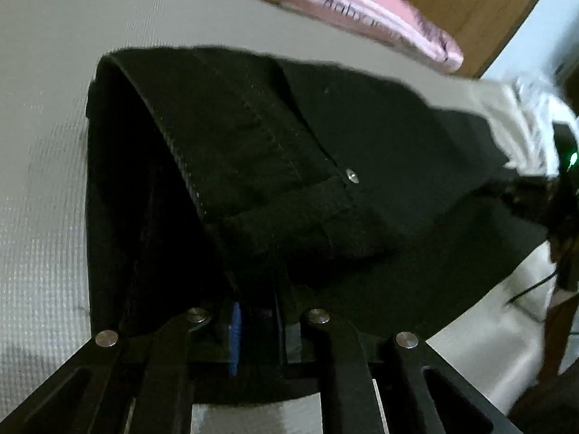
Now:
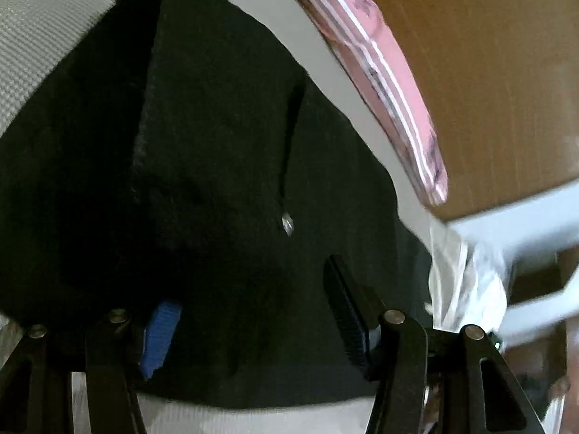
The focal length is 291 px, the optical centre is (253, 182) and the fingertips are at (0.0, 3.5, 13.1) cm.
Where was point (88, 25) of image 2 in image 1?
[83, 151]
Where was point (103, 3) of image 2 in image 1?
[80, 120]
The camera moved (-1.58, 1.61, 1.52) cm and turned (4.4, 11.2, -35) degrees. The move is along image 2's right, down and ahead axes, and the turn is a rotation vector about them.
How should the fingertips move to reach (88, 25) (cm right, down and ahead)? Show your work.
Match in image 1: (83, 151)
Lens distortion: too large to triangulate
Depth by eye ≈ 13.9 cm
Right of the camera ≈ -10.3 cm
Down from the camera ≈ -9.7 cm
From the fingertips = (right, down, depth) − fingertips = (-10.3, -9.7, 13.9) − (0.0, 3.5, 13.1) = (-10.3, -13.2, 0.8) cm
Would the fingertips close on that exact spot? no
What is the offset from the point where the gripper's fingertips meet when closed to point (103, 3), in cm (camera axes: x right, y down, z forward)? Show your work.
Match in image 1: (80, 120)
Lens distortion: too large to triangulate
Depth by eye ≈ 15.0 cm
Right of the camera ≈ -10.2 cm
Down from the camera ≈ -12.2 cm
From the fingertips = (right, down, depth) − fingertips = (-10.2, -12.2, 15.0) − (0.0, 3.5, 13.1) = (-10.2, -15.7, 1.9) cm
Would the fingertips close on that exact spot? no
